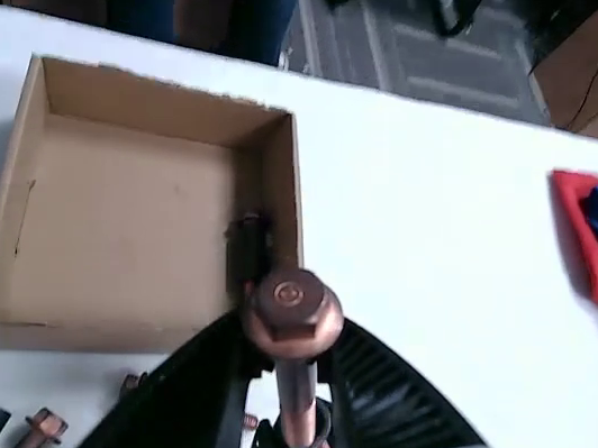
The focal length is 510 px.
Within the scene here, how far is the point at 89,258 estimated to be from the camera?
0.317 m

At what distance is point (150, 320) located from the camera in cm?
30.8

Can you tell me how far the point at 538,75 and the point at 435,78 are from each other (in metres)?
0.523

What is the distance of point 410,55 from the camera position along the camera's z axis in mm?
1858

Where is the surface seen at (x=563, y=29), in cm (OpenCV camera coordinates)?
(115.3, -84.6, 221.4)

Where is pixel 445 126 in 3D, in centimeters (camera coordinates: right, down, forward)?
(14.8, -9.9, 51.3)

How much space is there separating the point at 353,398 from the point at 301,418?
0.188ft

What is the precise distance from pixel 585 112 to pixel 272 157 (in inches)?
69.12

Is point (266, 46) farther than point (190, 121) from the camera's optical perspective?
Yes

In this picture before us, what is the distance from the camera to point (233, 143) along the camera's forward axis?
1.247 ft

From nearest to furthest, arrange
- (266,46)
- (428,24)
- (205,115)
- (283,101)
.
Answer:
(205,115), (283,101), (266,46), (428,24)

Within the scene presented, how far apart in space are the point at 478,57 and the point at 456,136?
1709 millimetres

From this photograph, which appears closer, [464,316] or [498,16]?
[464,316]

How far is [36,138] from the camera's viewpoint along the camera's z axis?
326mm

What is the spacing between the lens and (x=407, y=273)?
39.8 cm

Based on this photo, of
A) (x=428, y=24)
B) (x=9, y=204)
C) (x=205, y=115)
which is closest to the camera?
(x=9, y=204)

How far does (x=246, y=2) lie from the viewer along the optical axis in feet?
3.854

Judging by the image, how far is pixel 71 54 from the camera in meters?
0.386

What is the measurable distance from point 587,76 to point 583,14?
504 millimetres

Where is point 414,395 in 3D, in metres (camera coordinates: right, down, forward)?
(0.022, 0.033, 0.096)

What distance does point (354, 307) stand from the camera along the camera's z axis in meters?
0.364

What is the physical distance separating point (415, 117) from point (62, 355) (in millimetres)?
372

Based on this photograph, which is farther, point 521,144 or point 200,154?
point 521,144
